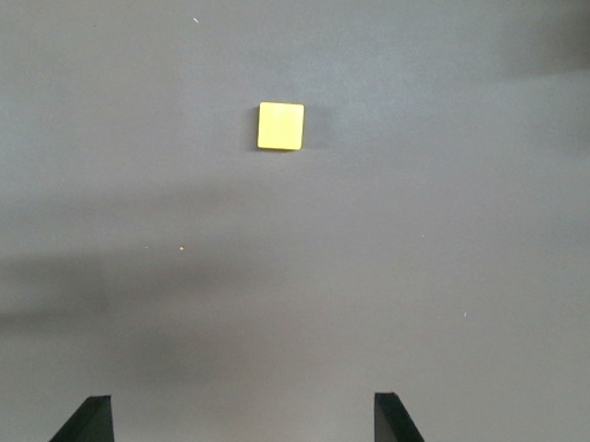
Between the point at (352,22) and the point at (574,84), what's the distance? Measure in inches. Digits only.
11.1

Looking at this photo, what's the depth of the point at (352,22)? Measure in inches. Digits only.
20.9

How far is the point at (33,171) from me, looking through this camera? Measure in inches. Digits only.
21.2

camera to the point at (28,304) distance pls
Measure in inches. Digits only.
22.5

